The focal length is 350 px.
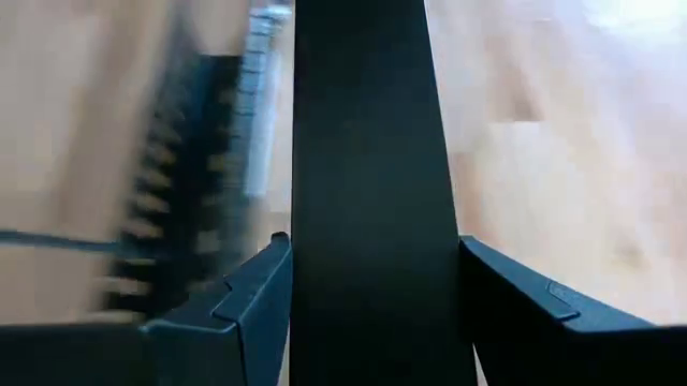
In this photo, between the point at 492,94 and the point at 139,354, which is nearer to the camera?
the point at 139,354

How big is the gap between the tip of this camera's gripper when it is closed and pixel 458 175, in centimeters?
12.6

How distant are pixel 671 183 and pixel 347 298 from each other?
0.798 feet

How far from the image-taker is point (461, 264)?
9.5 cm

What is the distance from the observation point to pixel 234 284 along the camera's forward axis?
0.072 meters

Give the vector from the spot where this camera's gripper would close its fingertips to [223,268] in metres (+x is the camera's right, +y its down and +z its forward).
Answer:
(-0.076, 0.023, 0.082)

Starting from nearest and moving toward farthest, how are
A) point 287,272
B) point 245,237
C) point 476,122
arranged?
point 287,272, point 245,237, point 476,122

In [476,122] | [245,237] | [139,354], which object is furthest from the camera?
[476,122]

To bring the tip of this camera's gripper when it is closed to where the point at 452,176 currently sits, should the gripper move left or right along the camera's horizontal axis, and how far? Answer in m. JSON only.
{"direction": "right", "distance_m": 0.057}

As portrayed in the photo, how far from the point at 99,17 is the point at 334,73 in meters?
0.257

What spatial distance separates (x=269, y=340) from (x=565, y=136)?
234 millimetres

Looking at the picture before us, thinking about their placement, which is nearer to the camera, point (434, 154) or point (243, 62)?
point (434, 154)

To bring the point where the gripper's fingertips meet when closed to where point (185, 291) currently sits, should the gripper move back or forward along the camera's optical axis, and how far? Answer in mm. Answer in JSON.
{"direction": "forward", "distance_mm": 76}

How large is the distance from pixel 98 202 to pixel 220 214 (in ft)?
0.244

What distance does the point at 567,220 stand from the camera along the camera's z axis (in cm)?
20.5

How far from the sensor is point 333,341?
84 millimetres

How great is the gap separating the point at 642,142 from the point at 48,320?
0.368 meters

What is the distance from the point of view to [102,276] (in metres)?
0.188

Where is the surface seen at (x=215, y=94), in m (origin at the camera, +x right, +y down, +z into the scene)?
(-0.087, -0.068, 0.237)

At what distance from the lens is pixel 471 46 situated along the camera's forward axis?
0.847 ft

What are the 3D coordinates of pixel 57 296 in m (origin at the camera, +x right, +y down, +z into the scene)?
(-0.152, 0.055, 0.184)

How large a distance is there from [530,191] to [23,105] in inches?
13.17

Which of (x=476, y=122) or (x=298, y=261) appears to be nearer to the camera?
(x=298, y=261)

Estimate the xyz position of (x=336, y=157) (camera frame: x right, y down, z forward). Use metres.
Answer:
(-0.002, -0.011, 0.102)

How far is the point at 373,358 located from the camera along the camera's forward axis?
8.3cm

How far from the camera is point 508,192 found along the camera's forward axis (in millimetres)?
211

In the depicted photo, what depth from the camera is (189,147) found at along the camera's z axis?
22.1 cm
